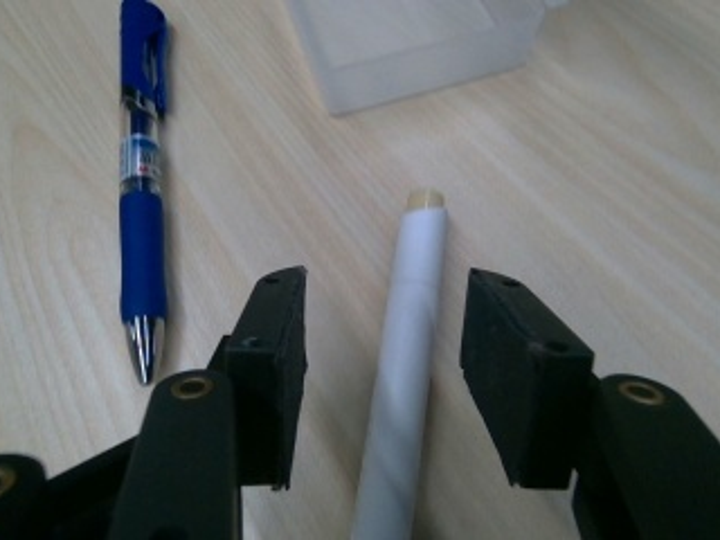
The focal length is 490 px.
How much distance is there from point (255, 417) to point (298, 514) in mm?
54

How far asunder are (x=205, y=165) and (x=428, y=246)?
0.249 ft

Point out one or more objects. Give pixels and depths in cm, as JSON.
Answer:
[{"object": "blue pen", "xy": [140, 203], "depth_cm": 13.5}, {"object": "white stick", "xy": [410, 338], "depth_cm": 11.9}]

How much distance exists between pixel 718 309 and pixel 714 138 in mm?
57

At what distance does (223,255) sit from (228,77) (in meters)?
0.069

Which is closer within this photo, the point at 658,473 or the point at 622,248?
the point at 658,473

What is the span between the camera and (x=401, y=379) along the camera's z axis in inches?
4.55

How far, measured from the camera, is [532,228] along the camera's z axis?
142 millimetres

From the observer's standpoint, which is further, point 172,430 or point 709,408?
point 709,408

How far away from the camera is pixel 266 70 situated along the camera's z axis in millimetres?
169

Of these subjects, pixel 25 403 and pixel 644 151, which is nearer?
pixel 25 403

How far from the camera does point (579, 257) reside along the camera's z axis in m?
0.138

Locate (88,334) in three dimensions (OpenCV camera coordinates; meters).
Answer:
(-0.074, 0.018, 0.130)

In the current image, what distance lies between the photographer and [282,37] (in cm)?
17.5

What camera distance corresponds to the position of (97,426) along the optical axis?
12.0 cm

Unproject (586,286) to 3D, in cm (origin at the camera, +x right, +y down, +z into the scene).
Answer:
(6.0, 0.5, 13.4)

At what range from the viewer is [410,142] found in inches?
6.10

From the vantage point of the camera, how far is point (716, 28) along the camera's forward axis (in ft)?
0.565
